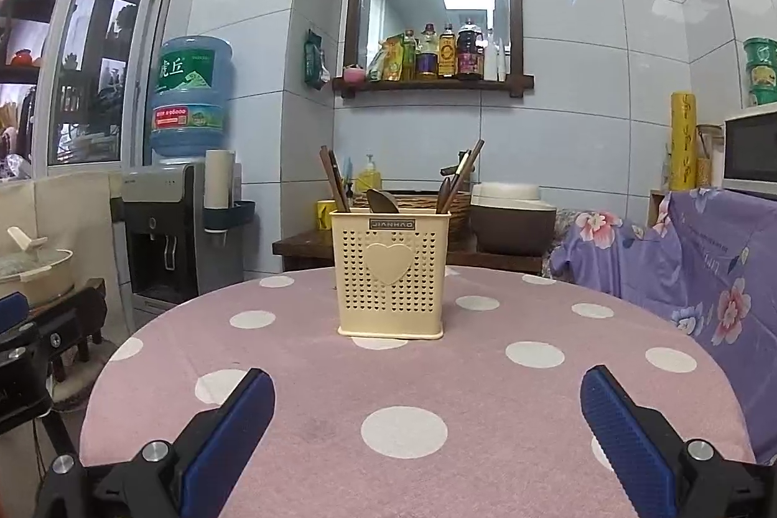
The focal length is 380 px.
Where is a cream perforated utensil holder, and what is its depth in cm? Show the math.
Location: (390, 259)
Opposite edges: (335, 274), (443, 274)
Span in pixels = 443 - 335 = 108 px
Actual span: about 13.1 cm
Depth = focal length * actual span / span in pixels = 380 * 13.1 / 108 = 46.1 cm
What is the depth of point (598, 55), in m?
1.229
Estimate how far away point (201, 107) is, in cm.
93.5
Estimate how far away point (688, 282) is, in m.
0.921
